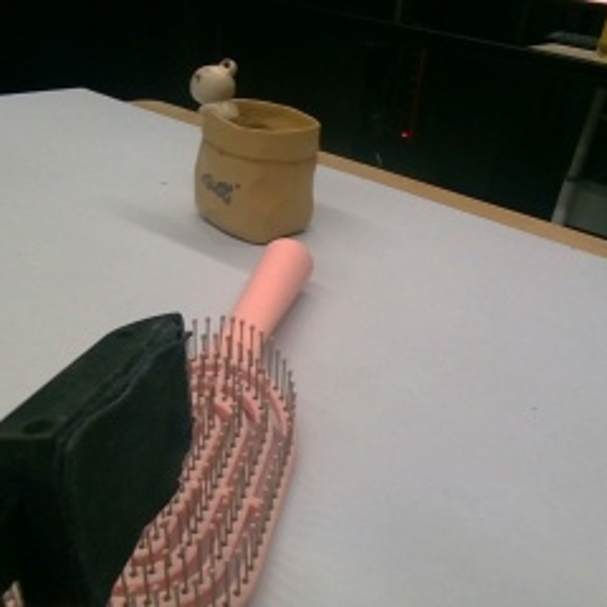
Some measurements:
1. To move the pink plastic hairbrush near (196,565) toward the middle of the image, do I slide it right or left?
Right
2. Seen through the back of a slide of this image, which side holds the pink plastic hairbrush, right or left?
Right
